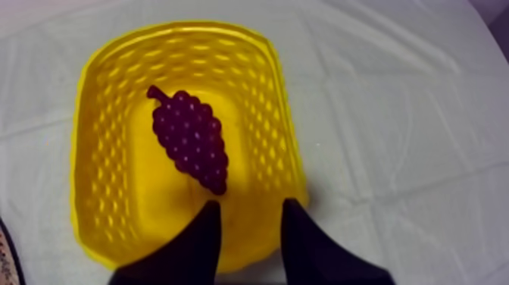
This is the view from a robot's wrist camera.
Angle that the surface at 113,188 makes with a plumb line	12 degrees
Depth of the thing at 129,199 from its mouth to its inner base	10.0 cm
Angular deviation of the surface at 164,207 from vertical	90 degrees
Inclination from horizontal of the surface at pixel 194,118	6 degrees
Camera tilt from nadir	20 degrees
